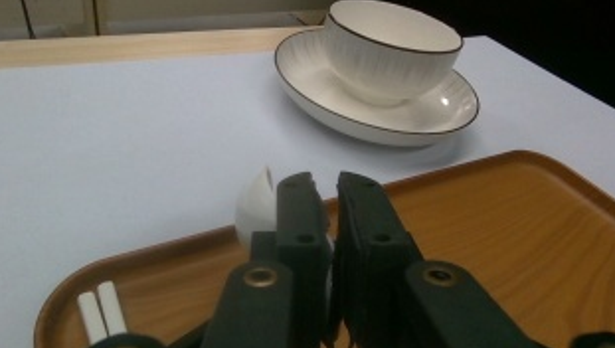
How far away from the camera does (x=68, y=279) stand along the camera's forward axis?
0.185m

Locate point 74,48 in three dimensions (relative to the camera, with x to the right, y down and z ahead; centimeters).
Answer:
(-23.1, -12.5, 41.4)

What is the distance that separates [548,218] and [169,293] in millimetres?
264

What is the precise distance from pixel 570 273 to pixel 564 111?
0.261 meters

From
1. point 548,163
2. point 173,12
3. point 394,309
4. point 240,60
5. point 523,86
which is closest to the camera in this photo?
point 394,309

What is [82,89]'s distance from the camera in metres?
0.324

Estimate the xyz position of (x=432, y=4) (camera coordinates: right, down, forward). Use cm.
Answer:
(33.0, -45.0, 116.7)

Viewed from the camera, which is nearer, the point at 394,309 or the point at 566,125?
the point at 394,309

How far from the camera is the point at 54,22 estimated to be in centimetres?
130.7

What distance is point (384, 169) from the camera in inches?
12.81

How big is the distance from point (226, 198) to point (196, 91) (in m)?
0.127

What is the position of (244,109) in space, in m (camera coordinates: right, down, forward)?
(-0.052, -0.052, 0.349)

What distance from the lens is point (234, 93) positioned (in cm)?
36.4

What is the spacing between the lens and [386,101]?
365 millimetres

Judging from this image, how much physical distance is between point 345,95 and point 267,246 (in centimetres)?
31.0

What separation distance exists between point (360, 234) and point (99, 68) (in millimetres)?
344

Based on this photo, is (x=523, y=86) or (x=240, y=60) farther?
(x=523, y=86)

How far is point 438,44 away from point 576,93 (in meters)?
0.240

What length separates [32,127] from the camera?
27.9cm

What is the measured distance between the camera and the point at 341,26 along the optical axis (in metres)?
0.330

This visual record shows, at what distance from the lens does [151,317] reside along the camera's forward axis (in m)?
0.190

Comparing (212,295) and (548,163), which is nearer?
(212,295)

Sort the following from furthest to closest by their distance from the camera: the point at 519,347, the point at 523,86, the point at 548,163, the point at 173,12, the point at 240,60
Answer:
the point at 173,12 > the point at 523,86 > the point at 240,60 > the point at 548,163 > the point at 519,347
